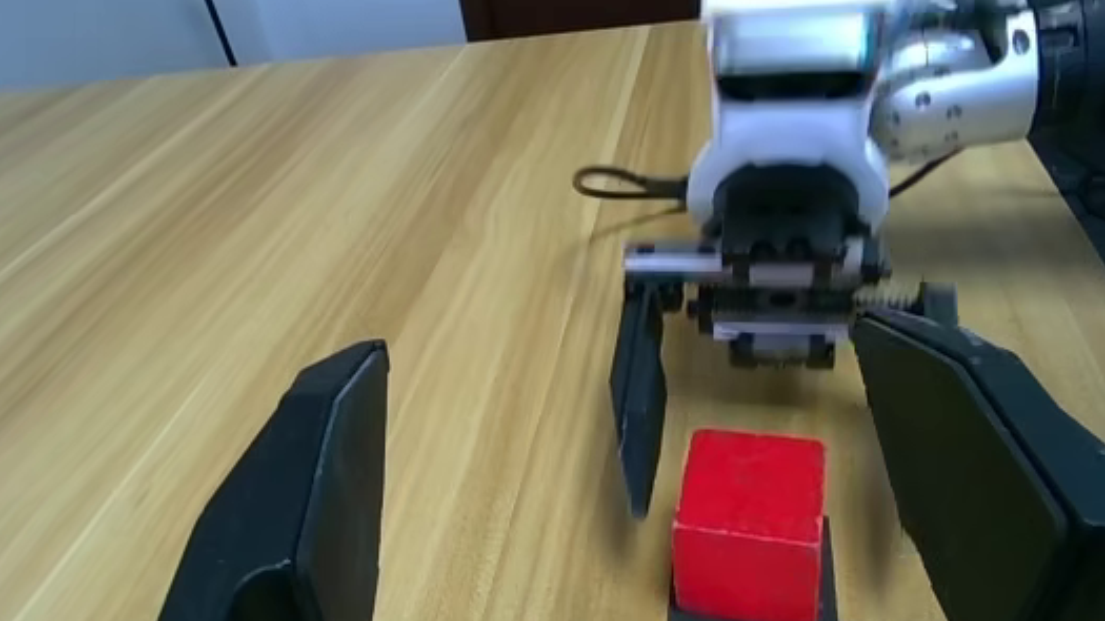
1. Estimate depth: the red block at pixel (746, 546). Tell me briefly.
Around 22.9 centimetres.
2. Tell me how wide the red block at pixel (746, 546) is. Tell me briefly.
Around 3.9 centimetres, I'd say.
